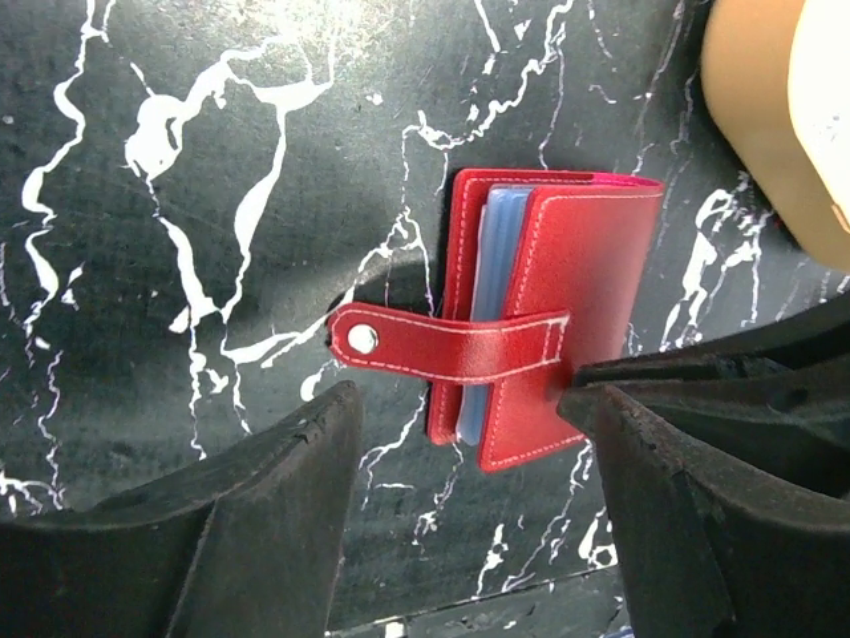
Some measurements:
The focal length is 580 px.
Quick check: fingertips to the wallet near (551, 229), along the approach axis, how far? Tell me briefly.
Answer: 55mm more.
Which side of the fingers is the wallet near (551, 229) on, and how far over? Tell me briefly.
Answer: Around 23mm to the right.
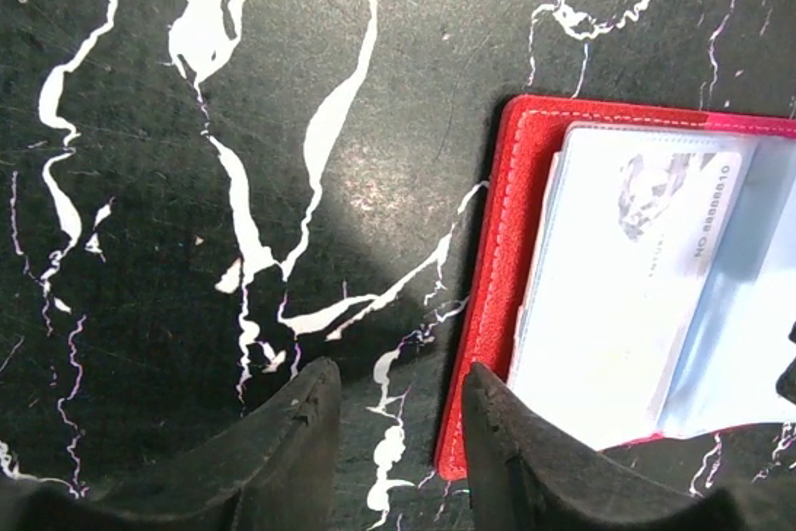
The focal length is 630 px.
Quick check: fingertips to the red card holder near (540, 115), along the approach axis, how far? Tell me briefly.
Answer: 36mm more.
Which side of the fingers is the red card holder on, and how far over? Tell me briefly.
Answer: Around 31mm to the right.
